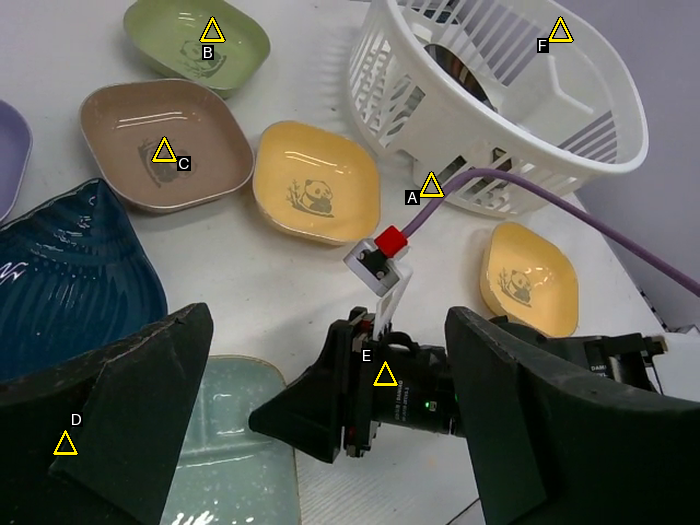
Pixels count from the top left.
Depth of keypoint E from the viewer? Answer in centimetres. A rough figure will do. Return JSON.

{"result_cm": 29}

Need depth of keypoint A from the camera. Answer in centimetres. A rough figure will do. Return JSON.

{"result_cm": 54}

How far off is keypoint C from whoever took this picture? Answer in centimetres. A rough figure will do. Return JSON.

{"result_cm": 44}

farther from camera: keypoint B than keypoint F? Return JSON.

{"result": false}

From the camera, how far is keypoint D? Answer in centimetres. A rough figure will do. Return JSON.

{"result_cm": 7}

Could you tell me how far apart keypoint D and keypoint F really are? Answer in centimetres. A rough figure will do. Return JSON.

{"result_cm": 78}

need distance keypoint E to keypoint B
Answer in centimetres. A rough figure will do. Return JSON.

{"result_cm": 48}

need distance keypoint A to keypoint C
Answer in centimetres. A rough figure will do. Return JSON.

{"result_cm": 31}

